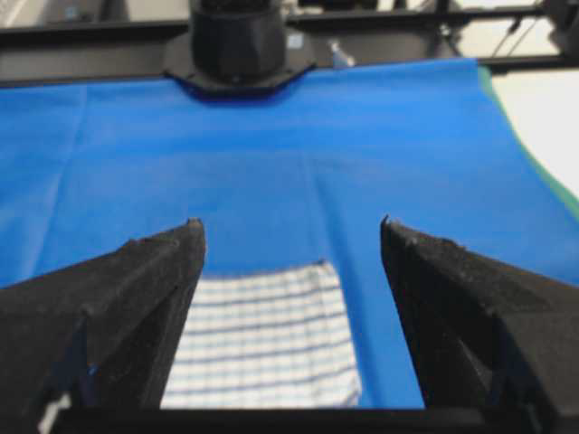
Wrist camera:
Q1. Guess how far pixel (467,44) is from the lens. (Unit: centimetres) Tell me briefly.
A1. Approximately 83.1 centimetres.

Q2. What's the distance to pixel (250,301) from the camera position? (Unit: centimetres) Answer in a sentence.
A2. It's about 48.0 centimetres away.

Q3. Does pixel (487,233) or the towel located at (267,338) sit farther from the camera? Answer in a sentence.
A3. Pixel (487,233) sits farther back.

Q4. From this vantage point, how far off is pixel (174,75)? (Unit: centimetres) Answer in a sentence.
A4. The depth is 75.3 centimetres.

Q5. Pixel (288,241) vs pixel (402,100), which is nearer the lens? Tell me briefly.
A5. Going with pixel (288,241).

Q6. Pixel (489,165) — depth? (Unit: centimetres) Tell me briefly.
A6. About 61.1 centimetres from the camera.

